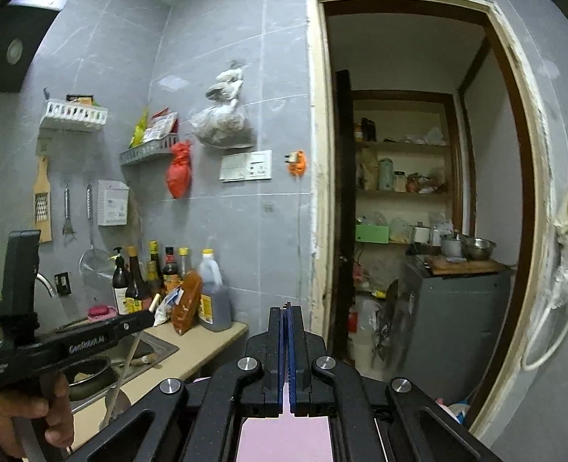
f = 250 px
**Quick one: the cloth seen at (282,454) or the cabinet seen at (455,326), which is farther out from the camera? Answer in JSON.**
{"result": "cabinet"}

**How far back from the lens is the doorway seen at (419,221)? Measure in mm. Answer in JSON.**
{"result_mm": 1762}

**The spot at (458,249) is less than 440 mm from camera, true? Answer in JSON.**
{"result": false}

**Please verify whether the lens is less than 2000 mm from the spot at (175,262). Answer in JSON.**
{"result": true}

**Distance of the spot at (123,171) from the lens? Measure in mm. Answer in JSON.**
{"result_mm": 841}

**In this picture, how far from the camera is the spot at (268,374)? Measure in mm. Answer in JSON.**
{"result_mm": 71}

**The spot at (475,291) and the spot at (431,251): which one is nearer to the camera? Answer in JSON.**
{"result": "spot at (475,291)"}

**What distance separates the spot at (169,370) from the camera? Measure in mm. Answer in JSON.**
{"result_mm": 484}

